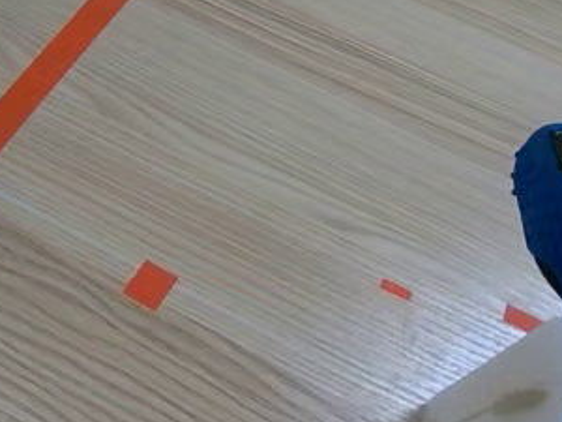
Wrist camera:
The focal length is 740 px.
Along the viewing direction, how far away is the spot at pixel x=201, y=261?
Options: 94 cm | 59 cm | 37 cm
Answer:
37 cm
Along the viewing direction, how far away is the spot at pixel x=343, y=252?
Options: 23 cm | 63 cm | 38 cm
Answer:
38 cm
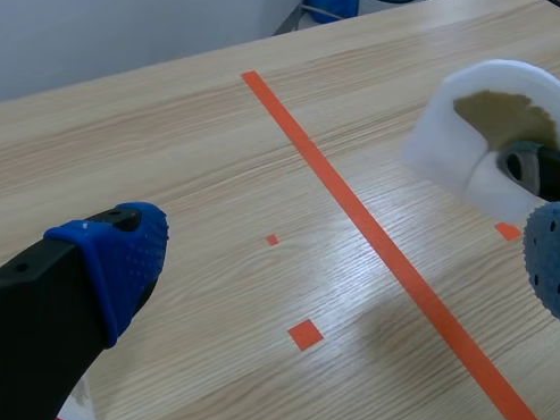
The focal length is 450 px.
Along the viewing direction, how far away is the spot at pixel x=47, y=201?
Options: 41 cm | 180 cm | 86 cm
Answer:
41 cm
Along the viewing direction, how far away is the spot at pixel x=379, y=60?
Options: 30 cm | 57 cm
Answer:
57 cm
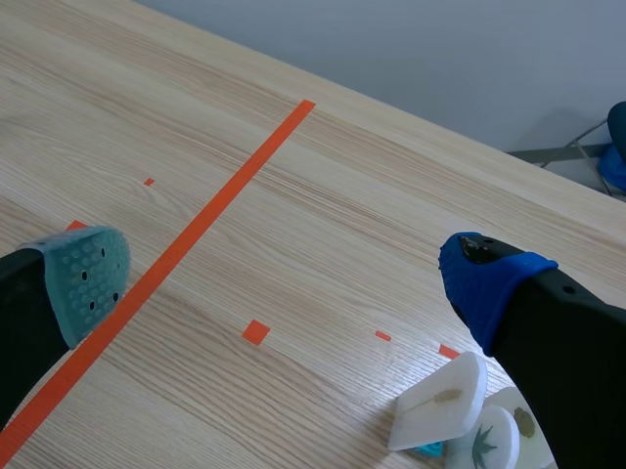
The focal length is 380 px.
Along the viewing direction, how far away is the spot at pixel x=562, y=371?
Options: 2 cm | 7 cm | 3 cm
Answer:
7 cm
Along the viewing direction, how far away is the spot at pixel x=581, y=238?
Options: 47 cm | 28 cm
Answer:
47 cm
